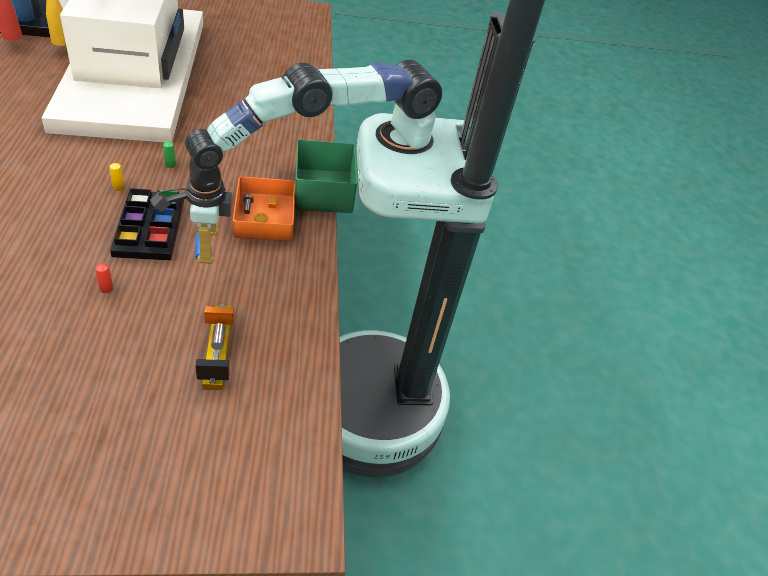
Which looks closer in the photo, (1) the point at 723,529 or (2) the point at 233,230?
(2) the point at 233,230

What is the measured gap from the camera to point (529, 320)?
8.170 ft

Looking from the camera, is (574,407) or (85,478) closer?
(85,478)

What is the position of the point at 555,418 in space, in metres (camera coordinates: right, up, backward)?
(0.558, -0.425, -2.196)

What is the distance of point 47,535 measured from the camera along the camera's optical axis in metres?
0.99

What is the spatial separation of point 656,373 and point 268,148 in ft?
5.16

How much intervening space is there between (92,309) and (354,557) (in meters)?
0.96

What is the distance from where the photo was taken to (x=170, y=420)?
1.15 meters

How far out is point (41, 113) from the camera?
1705 millimetres

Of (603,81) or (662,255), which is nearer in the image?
(662,255)

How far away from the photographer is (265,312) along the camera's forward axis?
1349 millimetres

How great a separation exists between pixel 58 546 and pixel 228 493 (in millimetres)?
249

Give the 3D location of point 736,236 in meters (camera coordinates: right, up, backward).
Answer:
(1.589, 0.232, -3.040)

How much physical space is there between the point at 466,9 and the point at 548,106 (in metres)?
1.17

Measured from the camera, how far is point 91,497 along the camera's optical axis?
3.411 feet

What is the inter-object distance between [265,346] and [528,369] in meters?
1.27

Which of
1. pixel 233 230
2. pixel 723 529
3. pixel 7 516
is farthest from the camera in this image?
pixel 723 529

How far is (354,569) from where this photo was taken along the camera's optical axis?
1767 millimetres

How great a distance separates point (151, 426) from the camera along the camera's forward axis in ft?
3.73

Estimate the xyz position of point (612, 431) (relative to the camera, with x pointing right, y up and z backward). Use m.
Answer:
(0.743, -0.466, -2.192)

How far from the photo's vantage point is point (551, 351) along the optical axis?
7.868 ft

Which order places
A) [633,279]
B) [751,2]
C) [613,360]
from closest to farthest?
[613,360] < [633,279] < [751,2]

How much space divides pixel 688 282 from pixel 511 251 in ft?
2.43
